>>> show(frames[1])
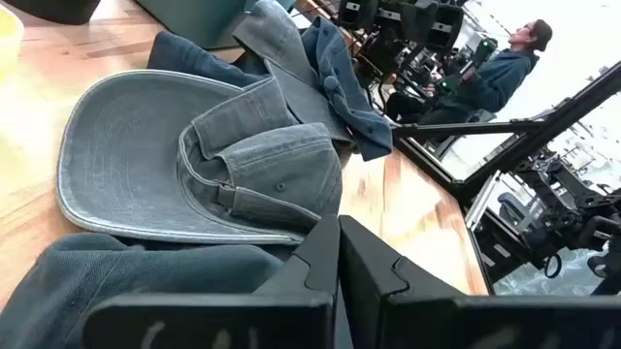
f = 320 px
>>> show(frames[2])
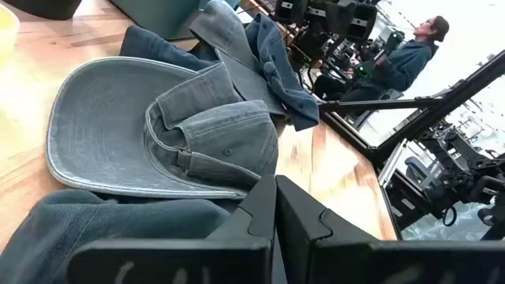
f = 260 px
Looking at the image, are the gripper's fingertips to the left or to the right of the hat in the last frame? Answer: Right
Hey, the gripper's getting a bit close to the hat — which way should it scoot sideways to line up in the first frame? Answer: Left
